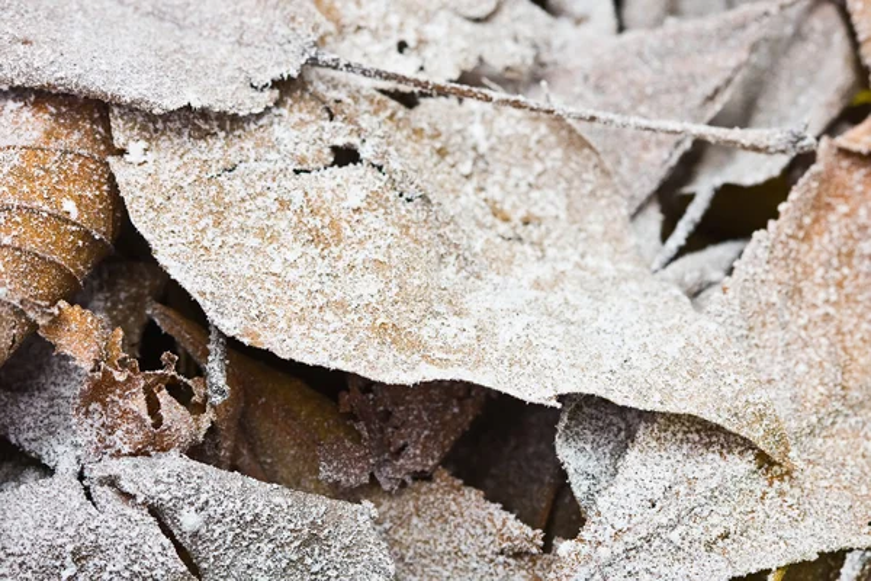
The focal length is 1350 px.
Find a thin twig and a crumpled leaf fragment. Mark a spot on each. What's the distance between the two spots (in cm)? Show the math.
Thin twig: pixel (593, 116), depth ≈ 15.0 cm
Crumpled leaf fragment: pixel (427, 249), depth ≈ 14.4 cm
Difference across the image ≈ 2.4 cm
Depth difference = 15.0 - 14.4 = 0.6 cm
Total distance = √(difference across the image² + depth difference²) = √(2.4² + 0.6²) = 2.5 cm
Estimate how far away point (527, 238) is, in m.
0.152
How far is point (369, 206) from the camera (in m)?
0.144
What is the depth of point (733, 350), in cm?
14.3
